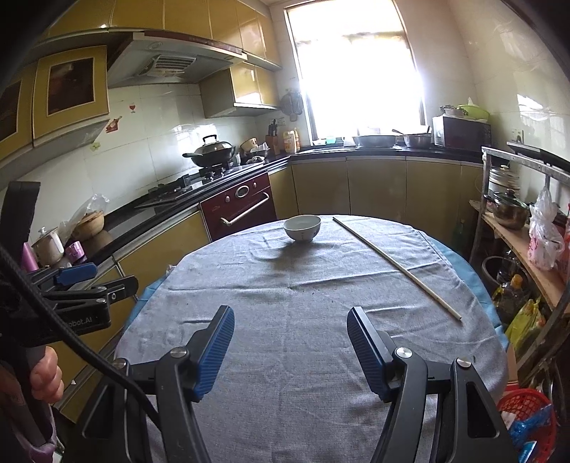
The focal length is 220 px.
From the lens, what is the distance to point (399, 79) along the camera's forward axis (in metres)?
1.36

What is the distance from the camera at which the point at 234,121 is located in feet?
5.77

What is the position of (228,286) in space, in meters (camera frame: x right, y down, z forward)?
(-0.147, 0.088, 0.522)

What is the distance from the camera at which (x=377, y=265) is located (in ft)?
1.62

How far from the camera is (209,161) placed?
1199mm

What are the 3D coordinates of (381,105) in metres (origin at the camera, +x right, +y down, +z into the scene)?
(0.873, -1.371, 1.589)

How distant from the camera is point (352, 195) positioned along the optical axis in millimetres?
1524

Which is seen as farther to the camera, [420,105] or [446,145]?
[420,105]

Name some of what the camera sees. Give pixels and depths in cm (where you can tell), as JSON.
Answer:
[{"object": "white bowl", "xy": [302, 228]}, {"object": "red basket", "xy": [531, 417]}, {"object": "long thin pale stick", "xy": [396, 265], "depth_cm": 47.6}]

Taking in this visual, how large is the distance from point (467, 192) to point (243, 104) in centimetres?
176.7

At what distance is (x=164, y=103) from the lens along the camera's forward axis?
1066 millimetres

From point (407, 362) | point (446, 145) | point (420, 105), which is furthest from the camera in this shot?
point (420, 105)

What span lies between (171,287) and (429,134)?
1933 millimetres

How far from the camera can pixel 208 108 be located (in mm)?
1381

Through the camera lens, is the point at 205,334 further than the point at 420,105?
No

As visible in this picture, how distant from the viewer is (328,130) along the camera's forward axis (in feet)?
6.35

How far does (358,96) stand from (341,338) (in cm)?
214.8

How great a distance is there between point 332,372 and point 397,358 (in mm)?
255
